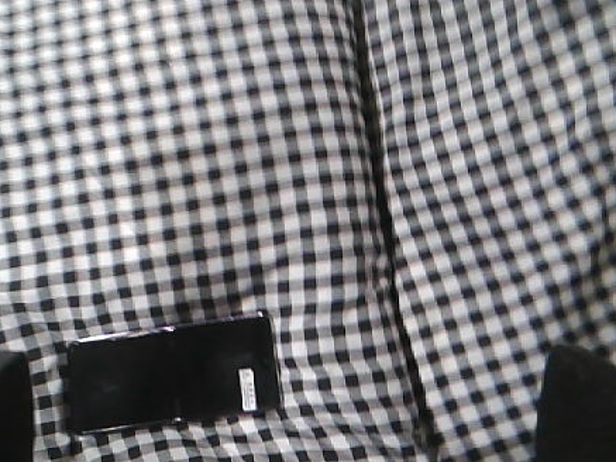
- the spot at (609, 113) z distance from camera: 55.5cm.
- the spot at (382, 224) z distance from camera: 59.4cm.
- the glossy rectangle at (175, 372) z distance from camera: 54.8cm.
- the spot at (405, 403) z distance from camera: 53.4cm.
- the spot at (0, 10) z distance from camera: 59.1cm.
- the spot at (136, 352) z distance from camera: 55.3cm.
